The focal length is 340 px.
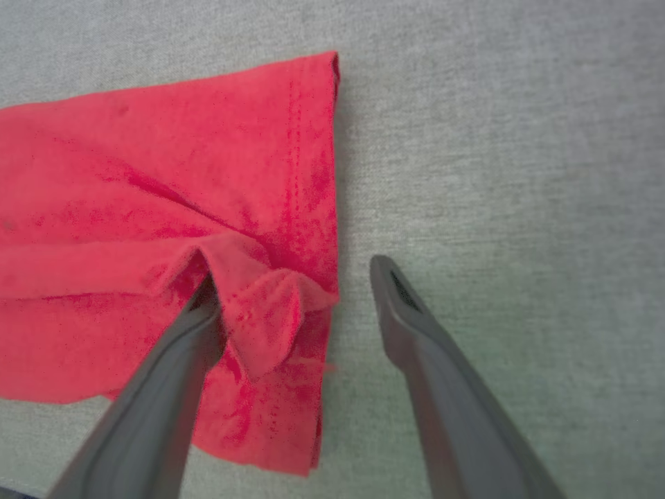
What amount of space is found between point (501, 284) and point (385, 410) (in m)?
0.054

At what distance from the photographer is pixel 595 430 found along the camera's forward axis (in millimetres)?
100

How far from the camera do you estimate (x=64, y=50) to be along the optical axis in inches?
6.15

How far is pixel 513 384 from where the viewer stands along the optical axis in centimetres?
10.5

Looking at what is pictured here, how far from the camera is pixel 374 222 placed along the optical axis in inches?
4.56

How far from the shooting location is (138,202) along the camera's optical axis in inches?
4.75

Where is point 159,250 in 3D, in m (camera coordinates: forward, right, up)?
(0.112, -0.060, 0.000)

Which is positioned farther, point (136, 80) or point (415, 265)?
point (136, 80)

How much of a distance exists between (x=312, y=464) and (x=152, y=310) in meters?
0.079

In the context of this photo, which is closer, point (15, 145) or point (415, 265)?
point (415, 265)

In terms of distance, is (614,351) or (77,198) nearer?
(614,351)

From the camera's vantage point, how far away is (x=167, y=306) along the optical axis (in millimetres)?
118

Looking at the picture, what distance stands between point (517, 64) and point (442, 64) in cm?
2.3

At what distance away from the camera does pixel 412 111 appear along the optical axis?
4.63 inches

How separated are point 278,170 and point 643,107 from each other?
4.48 inches

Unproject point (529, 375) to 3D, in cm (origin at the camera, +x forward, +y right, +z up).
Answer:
(10.4, 5.8, -3.7)

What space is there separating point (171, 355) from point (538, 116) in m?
0.125

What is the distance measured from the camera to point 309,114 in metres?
0.111

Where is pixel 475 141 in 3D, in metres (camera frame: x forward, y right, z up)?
(0.113, 0.046, 0.035)

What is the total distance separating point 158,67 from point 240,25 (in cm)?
4.1

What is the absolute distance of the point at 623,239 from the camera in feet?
0.338
